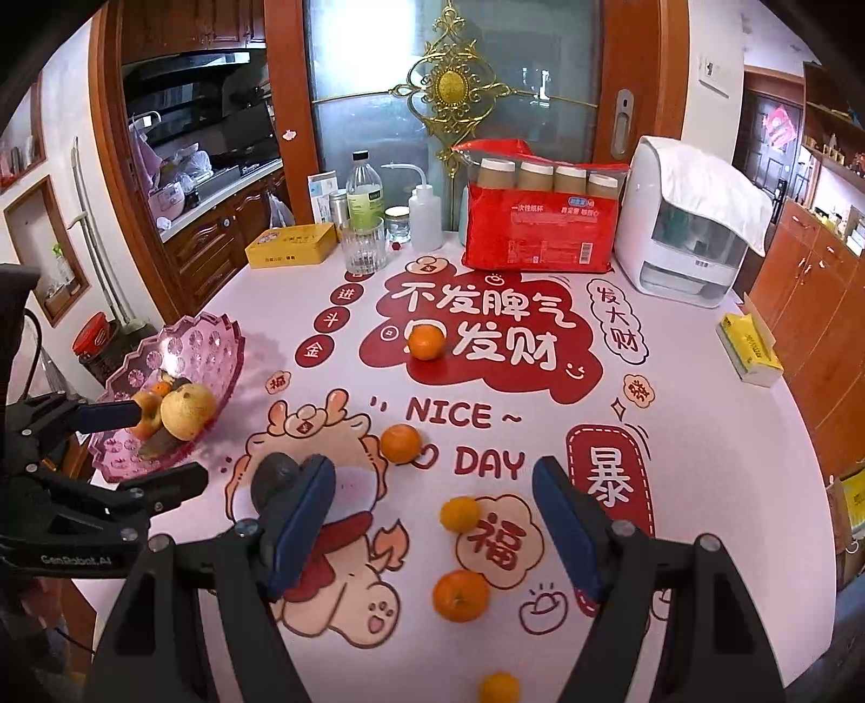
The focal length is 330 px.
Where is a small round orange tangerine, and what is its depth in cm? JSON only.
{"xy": [427, 340], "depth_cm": 39.1}
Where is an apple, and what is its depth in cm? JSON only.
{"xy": [187, 409], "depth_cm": 27.1}
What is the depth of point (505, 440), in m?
0.332
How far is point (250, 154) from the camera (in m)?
1.431
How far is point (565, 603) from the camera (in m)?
0.215
